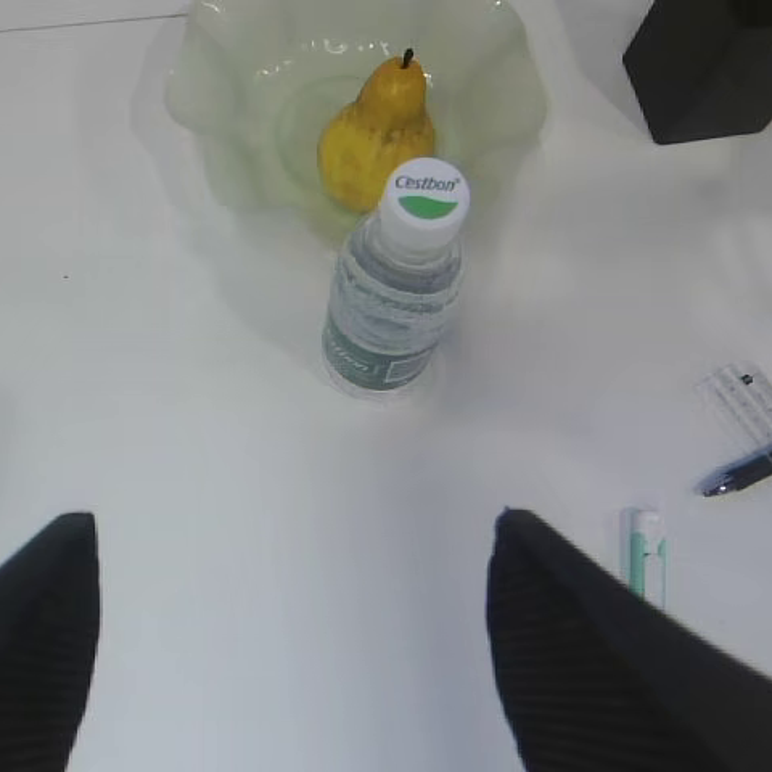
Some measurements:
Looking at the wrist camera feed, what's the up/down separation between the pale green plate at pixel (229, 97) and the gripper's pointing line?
up: 4.8 centimetres
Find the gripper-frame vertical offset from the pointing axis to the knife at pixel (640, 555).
down: 16.8 centimetres
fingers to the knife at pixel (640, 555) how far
35.0 centimetres
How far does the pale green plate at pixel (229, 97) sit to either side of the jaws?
left: 3.6 centimetres
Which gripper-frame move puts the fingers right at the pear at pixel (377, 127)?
right: 4.9 centimetres / up: 3.6 centimetres / forward: 34.7 centimetres
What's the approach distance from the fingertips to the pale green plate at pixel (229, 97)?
41.8 centimetres
